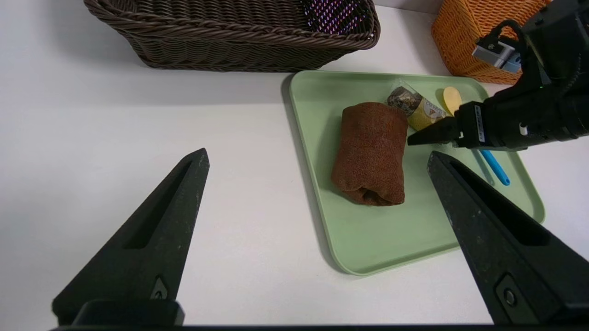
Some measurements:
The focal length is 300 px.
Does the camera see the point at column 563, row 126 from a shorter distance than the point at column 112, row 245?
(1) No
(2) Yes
1

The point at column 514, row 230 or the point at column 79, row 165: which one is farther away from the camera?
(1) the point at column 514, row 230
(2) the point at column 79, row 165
2

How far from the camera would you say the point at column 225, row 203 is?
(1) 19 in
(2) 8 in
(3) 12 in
3

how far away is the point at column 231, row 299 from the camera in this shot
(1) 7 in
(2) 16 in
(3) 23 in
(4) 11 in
4

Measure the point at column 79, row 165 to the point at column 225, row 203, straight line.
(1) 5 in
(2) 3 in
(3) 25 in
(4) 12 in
1

